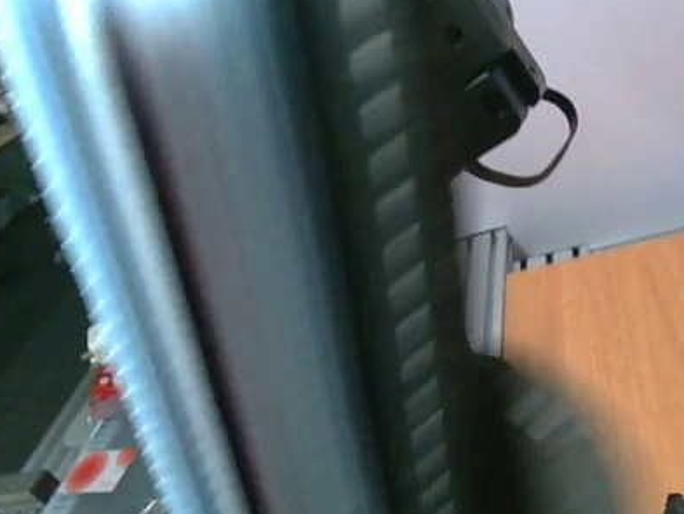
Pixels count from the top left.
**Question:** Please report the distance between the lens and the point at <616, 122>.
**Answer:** Roughly 677 millimetres.

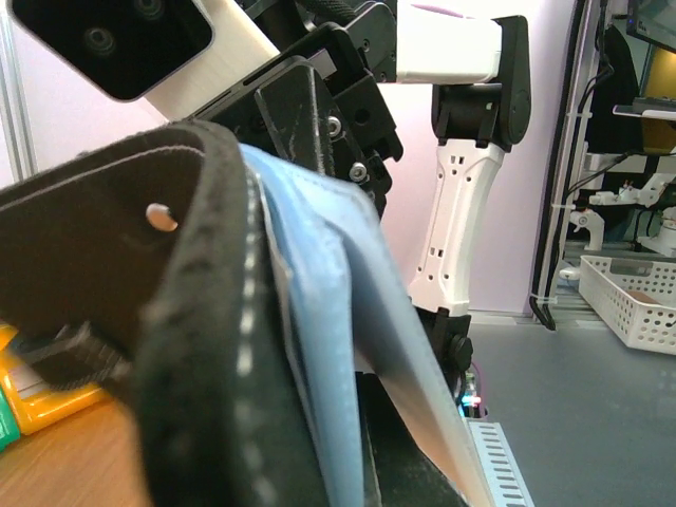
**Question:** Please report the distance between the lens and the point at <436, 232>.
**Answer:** Roughly 459 millimetres.

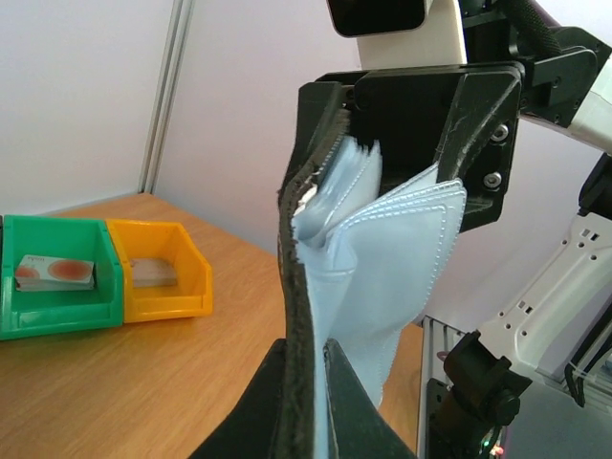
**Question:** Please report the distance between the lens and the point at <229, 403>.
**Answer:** Roughly 440 millimetres.

